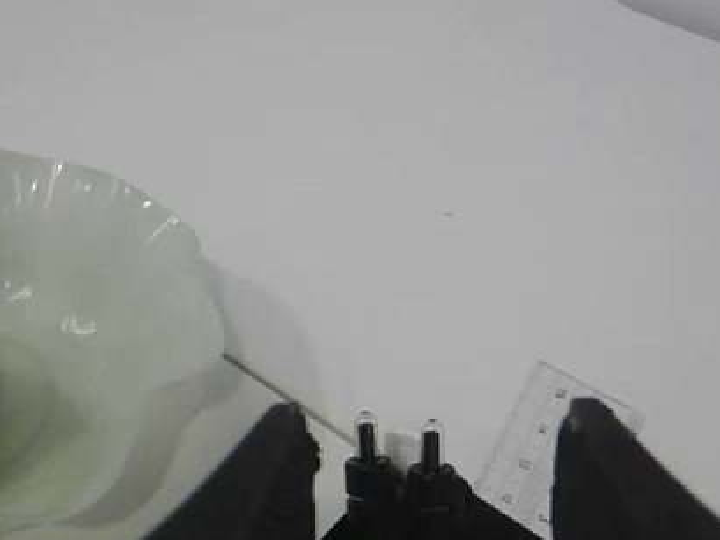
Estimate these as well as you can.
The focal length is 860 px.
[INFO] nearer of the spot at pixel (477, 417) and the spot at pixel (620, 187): the spot at pixel (477, 417)
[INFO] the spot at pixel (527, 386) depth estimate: 21.3 centimeters
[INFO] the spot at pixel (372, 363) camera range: 40.1 centimeters
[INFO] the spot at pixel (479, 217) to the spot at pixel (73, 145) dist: 24.0 centimeters
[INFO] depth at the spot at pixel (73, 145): 52.0 centimeters
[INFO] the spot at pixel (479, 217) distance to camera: 50.1 centimeters
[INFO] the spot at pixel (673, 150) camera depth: 58.8 centimeters
